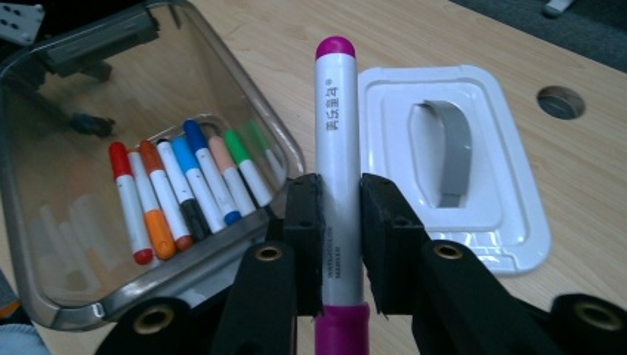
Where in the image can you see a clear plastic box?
[45, 82]

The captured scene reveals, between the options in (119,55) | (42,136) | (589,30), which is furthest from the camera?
(589,30)

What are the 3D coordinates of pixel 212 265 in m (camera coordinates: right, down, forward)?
(-0.056, 0.049, 0.179)

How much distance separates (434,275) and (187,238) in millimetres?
255

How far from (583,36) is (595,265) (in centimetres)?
149.3

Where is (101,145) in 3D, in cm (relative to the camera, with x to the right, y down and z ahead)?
(-23.3, -3.5, 35.2)

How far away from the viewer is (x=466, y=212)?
290mm

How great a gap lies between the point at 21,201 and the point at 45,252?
1.30 inches

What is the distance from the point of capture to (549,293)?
0.264 meters

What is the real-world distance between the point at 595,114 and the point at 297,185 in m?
0.404

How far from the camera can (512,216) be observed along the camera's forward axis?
0.946ft

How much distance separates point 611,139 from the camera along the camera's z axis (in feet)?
1.080

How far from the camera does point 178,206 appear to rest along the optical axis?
299 mm

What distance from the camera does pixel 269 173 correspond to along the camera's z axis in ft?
1.041

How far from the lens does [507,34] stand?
41.0 centimetres

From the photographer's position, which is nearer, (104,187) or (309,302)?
(309,302)

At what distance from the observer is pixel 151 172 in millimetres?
316

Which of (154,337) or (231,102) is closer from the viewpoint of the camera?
(154,337)
